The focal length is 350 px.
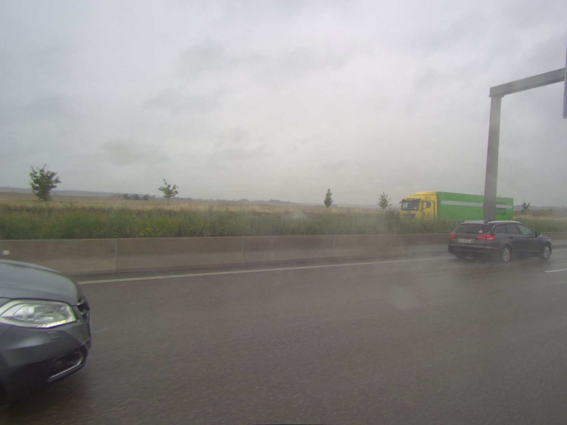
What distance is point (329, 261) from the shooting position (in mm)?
10882

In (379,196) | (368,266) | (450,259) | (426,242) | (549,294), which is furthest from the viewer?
(379,196)

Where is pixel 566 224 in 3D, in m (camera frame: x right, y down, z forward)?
(18.85, 0.77, 22.75)

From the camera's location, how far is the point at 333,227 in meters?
12.8

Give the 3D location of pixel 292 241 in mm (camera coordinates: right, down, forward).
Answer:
(327, 942, 11772)

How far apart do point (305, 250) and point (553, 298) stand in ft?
23.0

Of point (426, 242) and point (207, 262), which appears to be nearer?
point (207, 262)

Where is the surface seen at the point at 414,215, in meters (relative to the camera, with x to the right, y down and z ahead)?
(5.91, 0.12, 15.56)

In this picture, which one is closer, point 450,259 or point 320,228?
point 450,259

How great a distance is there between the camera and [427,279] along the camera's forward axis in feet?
36.3

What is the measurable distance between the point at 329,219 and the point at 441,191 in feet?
83.3

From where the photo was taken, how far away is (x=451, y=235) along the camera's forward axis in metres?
10.8

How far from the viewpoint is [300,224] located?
40.7 ft

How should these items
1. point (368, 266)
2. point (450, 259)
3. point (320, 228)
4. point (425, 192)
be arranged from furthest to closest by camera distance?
point (425, 192), point (320, 228), point (450, 259), point (368, 266)

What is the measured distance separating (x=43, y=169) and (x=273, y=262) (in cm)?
2758

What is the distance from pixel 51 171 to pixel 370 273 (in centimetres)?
3047

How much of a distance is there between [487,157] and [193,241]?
16.5m

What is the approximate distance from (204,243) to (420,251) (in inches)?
271

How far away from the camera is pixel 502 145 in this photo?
1718 centimetres

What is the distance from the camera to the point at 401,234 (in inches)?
566

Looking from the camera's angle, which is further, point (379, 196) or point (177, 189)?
point (379, 196)

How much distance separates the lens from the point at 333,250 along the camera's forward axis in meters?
12.4

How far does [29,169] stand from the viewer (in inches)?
1153
